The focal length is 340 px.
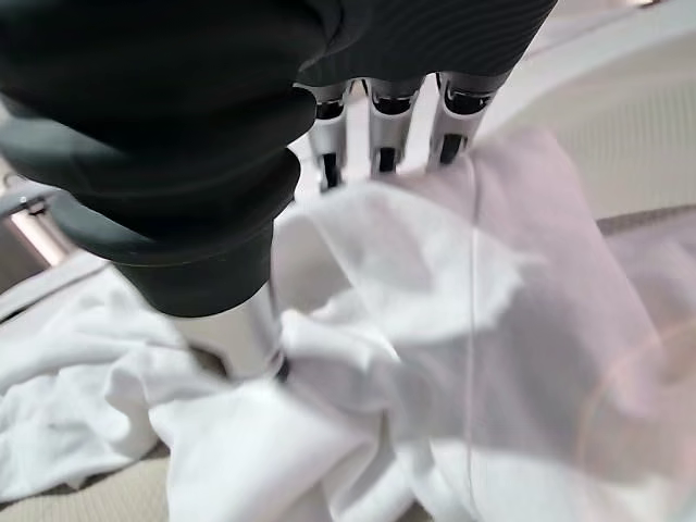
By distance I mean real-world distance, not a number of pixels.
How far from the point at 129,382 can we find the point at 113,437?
3.4 cm

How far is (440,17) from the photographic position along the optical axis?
0.078m

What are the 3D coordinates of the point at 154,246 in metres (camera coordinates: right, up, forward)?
(-0.026, 0.005, 0.050)

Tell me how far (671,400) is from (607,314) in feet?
0.081

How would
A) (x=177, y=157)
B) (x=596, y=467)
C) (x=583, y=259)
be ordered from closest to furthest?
(x=177, y=157) → (x=596, y=467) → (x=583, y=259)

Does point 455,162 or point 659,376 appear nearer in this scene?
point 659,376

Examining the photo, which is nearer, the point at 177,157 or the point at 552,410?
the point at 177,157

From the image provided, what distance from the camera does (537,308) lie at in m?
0.106

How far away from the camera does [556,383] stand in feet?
0.288

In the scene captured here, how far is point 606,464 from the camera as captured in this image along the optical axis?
0.242 ft

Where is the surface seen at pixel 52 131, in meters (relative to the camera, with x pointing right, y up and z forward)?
(-0.037, 0.019, 0.044)

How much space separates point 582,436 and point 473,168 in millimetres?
86

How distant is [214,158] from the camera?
4.8 centimetres

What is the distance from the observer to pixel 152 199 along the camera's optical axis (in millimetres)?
51

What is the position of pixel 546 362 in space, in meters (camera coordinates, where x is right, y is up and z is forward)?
(0.058, -0.023, 0.094)

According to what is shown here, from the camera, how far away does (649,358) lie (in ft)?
0.271

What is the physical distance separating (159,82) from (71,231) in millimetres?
25

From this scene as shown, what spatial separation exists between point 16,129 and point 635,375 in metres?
0.127

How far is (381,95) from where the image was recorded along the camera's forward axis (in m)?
0.127

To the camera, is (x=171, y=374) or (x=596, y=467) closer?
(x=596, y=467)

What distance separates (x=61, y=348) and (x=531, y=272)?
0.728 feet

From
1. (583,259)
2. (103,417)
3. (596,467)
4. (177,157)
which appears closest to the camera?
(177,157)

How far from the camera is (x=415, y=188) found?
0.124 meters
